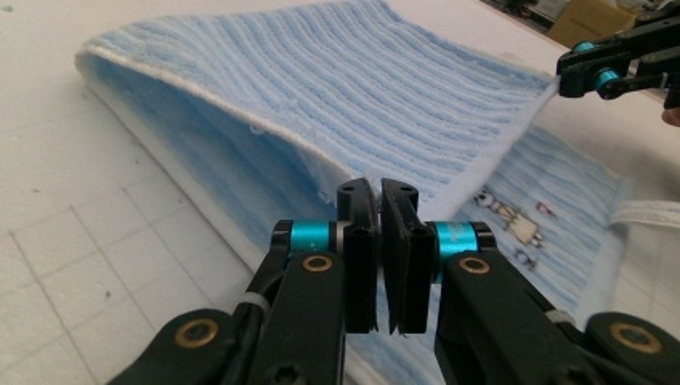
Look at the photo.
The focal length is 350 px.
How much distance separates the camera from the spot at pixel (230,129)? 0.185 metres
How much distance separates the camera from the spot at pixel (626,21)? 2.234 metres
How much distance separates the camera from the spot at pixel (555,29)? 2.581 metres
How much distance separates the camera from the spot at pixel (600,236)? 0.218 metres
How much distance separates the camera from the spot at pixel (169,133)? 0.179 metres
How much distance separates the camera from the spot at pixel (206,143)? 0.180 metres
